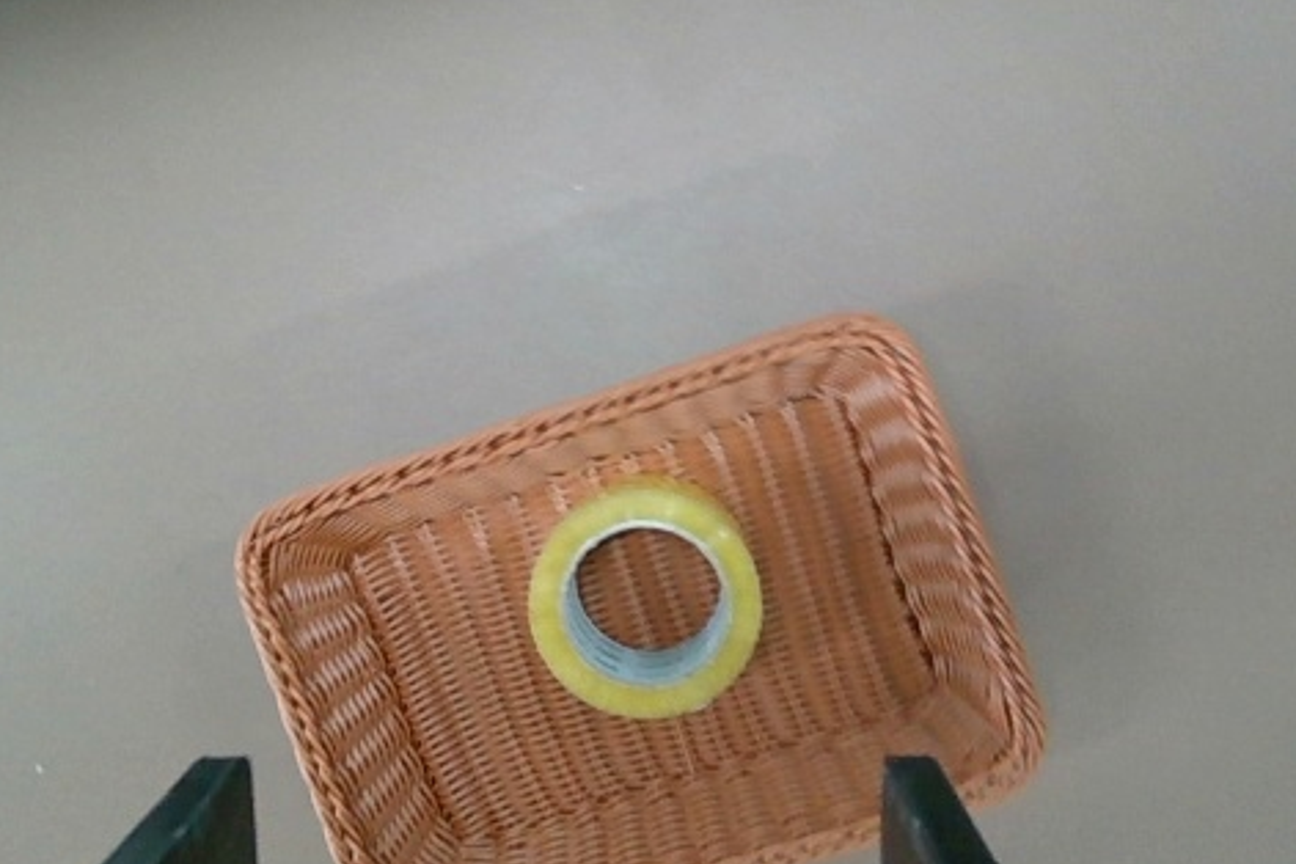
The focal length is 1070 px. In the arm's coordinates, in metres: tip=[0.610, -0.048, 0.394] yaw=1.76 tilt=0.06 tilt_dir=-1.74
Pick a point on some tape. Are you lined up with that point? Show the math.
Tape: at (620, 681)
Spot straight below the gripper: (662, 447)
Gap right in the picture ≈ -0.021 m
Gap up in the picture ≈ -0.108 m
Picture right, in the arm's axes = (cos(yaw), sin(yaw)) = (cos(1.76), sin(1.76)) = (-0.188, 0.982)
Picture up, in the arm's axes = (-sin(yaw), cos(yaw)) = (-0.982, -0.188)
Move = gap right * picture right + gap up * picture up = -0.021 * (-0.188, 0.982) + (-0.108) * (-0.982, -0.188) = (0.110, 0.000) m
Target = tip + move = (0.610, -0.048) + (0.110, 0.000) = (0.720, -0.048) m
Distance to move = sqrt(0.110^2 + 0.000^2) = 0.110 m
Lined up (within 0.02 m)? 0.110 >= 0.02, so no
